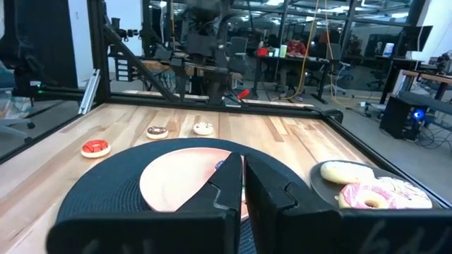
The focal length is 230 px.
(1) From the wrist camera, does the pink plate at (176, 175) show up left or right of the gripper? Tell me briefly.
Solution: Horizontally, the pink plate at (176, 175) is offset from the gripper to the left.
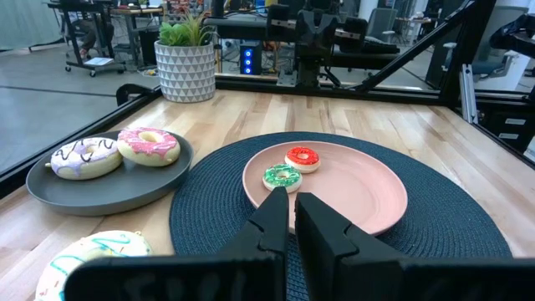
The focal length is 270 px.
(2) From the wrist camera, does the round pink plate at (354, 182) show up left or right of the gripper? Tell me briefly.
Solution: Horizontally, the round pink plate at (354, 182) is offset from the gripper to the right.
